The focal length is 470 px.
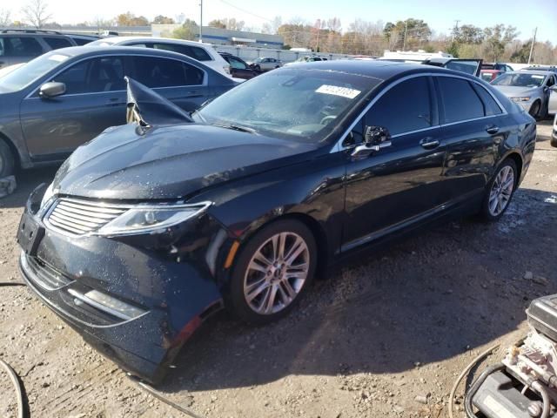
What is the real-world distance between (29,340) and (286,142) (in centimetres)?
208

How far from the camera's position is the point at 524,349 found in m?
2.26

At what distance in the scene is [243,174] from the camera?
277 cm

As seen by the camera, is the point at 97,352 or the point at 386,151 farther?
the point at 386,151

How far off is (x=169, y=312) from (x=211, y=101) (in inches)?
99.1

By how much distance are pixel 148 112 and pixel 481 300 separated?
3.05 m

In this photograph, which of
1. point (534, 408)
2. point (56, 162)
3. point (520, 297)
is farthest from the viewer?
point (56, 162)

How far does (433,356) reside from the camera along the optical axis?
294 centimetres

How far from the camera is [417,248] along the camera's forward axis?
14.7 feet

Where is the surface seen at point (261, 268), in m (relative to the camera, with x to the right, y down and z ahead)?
(-0.11, 0.37, 2.91)

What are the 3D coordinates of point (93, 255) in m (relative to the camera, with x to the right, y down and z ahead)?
(-0.98, 0.25, 2.48)

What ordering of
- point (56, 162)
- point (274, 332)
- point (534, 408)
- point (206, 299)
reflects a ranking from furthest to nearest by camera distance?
1. point (56, 162)
2. point (274, 332)
3. point (206, 299)
4. point (534, 408)

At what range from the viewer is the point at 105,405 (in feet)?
8.00

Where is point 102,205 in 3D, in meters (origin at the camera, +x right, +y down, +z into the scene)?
(-0.98, -0.02, 2.59)

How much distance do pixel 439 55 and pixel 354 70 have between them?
1609cm

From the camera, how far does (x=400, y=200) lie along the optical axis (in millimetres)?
3758

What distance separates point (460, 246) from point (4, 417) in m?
3.98

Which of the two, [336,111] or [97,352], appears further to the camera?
[336,111]

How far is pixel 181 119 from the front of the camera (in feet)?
12.6

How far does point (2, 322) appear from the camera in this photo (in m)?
3.07

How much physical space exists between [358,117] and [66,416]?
8.50ft

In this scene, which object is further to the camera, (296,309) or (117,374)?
(296,309)

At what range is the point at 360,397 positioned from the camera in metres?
2.57
